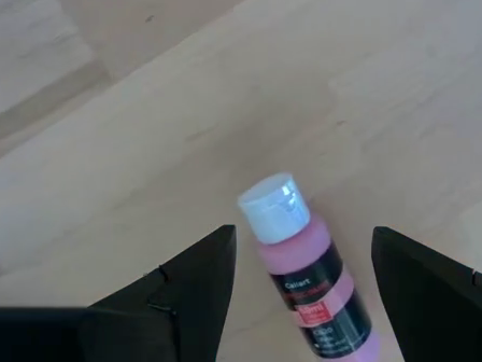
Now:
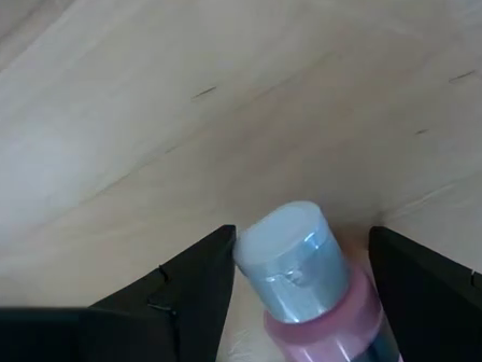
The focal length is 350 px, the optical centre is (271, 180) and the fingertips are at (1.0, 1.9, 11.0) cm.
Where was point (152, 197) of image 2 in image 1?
[152, 210]
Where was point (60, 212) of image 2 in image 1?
[73, 228]
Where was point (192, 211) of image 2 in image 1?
[186, 219]
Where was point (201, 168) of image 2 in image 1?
[192, 186]
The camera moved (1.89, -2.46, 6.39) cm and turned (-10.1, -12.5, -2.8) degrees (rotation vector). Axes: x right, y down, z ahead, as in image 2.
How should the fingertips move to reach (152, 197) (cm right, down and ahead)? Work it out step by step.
Match in image 1: (152, 210)
Lens distortion: small
Without the rotation = (152, 210) rotated by (10.1, 12.5, 2.8) degrees = (233, 144)
Shift in x = 233 - 152 = 81 px
Pixels from centre = 233 - 271 = -38 px
Depth = (focal length * move right - pixels from centre * move ahead) / shift = (350 * 1.89 - (-38) * 6.39) / 81 = (661.5 - (-242.82)) / 81 = 904.32 / 81 = 11.2 cm
Right of the camera = (x - centre x) * depth / focal length = (152 - 271) * 11.2 / 350 = -3.8 cm
Down from the camera = (y - centre y) * depth / focal length = (197 - 180) * 11.2 / 350 = 0.5 cm
From the fingertips = (right, down, depth) - fingertips = (-3.8, 0.5, 11.2) - (1.0, 1.9, 11.0) = (-4.8, -1.4, 0.2) cm
Between the fingers? maybe
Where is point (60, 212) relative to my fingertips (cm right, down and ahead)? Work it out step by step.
Match in image 1: (73, 228)
Lens distortion: small
Without the rotation = (73, 228) rotated by (10.1, 12.5, 2.8) degrees = (165, 157)
Shift in x = 165 - 60 = 105 px
Pixels from centre = 165 - 271 = -106 px
Depth = (focal length * move right - pixels from centre * move ahead) / shift = (350 * 1.89 - (-106) * 6.39) / 105 = (661.5 - (-677.34)) / 105 = 1338.84 / 105 = 12.8 cm
Right of the camera = (x - centre x) * depth / focal length = (60 - 271) * 12.8 / 350 = -7.7 cm
Down from the camera = (y - centre y) * depth / focal length = (212 - 180) * 12.8 / 350 = 1.2 cm
From the fingertips = (right, down, depth) - fingertips = (-7.7, 1.2, 12.8) - (1.0, 1.9, 11.0) = (-8.7, -0.7, 1.8) cm
Between the fingers? no
